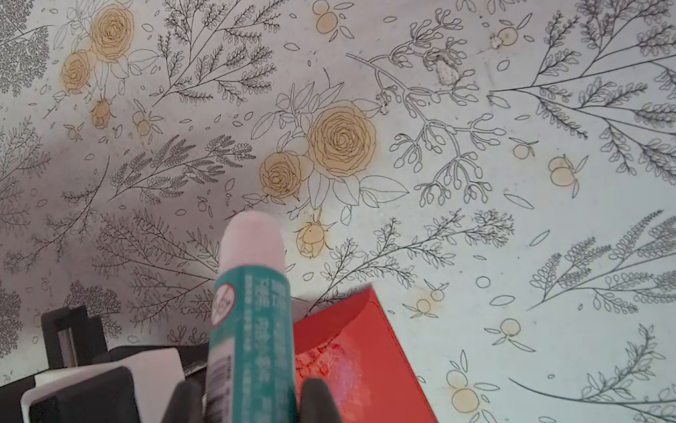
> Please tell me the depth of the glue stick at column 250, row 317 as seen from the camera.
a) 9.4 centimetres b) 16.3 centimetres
a)
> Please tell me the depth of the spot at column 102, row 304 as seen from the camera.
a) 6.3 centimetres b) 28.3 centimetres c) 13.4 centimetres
b)
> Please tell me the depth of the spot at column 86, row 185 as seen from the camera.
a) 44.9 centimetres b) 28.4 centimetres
b)
